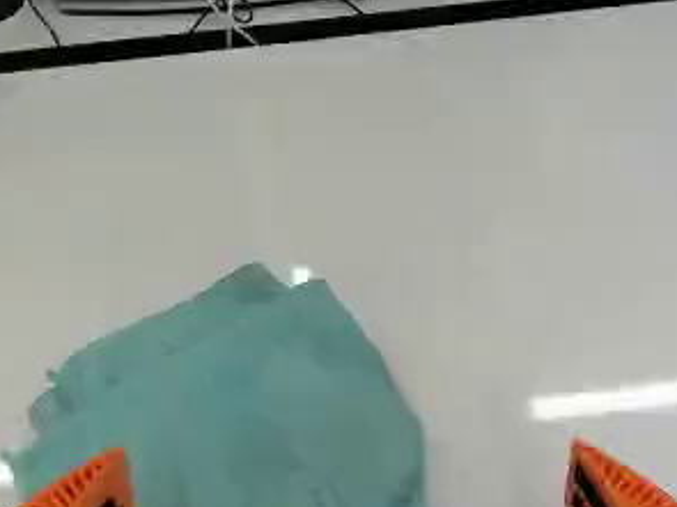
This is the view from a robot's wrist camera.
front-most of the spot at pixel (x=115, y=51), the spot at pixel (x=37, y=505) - The spot at pixel (x=37, y=505)
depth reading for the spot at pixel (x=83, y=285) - 35.2cm
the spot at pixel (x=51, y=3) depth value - 61.8cm
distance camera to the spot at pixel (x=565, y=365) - 29.2cm
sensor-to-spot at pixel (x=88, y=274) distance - 36.0cm
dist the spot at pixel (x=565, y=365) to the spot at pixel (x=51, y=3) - 62.2cm
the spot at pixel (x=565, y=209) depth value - 38.2cm
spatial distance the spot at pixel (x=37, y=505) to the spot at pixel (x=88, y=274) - 24.4cm
